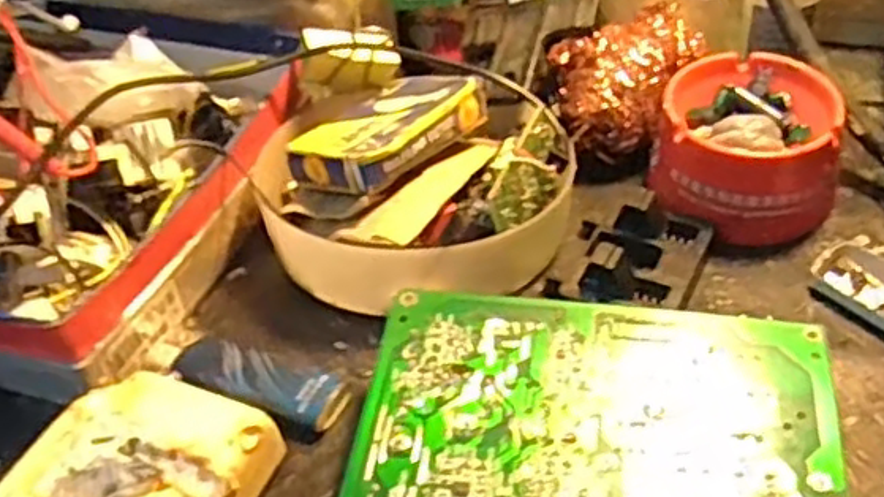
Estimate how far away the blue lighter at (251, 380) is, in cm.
34.7
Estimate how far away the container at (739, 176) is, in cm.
41.6
